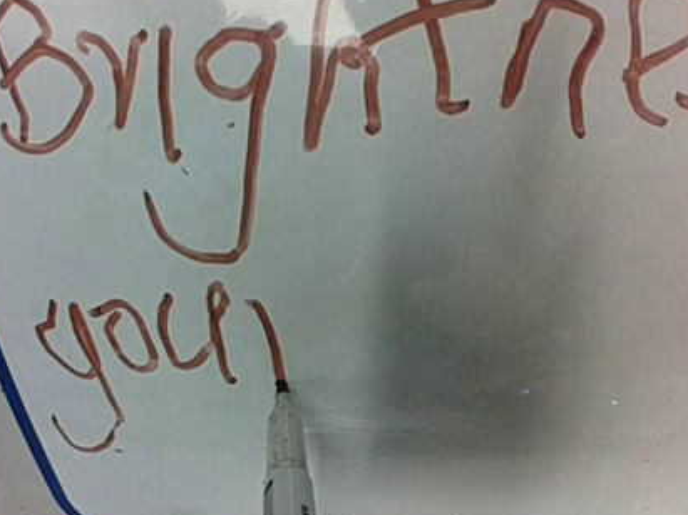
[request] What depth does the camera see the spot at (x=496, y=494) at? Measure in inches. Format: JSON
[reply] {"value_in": 6.0}
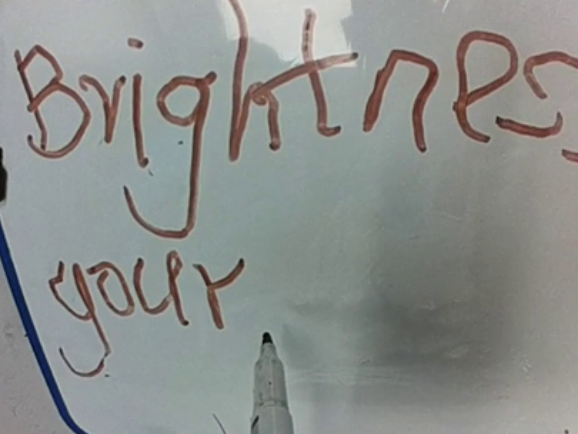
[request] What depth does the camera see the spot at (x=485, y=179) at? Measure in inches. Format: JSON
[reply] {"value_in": 5.1}
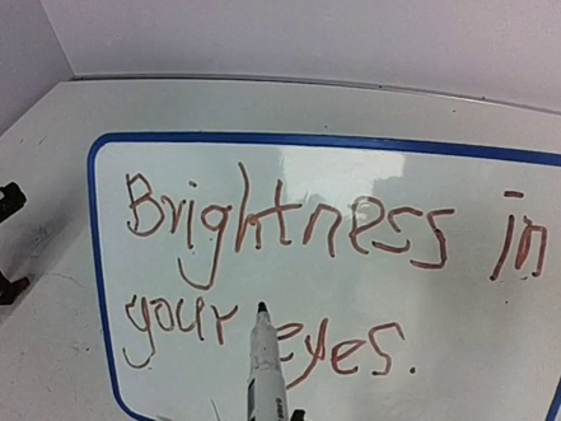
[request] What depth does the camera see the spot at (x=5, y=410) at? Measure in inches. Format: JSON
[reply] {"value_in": 13.5}
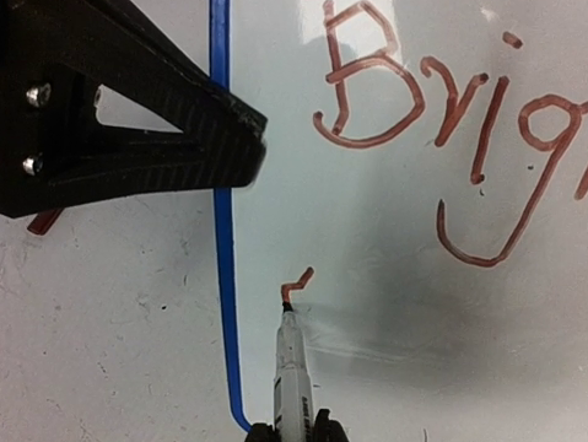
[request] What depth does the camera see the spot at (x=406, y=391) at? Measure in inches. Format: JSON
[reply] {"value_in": 5.7}
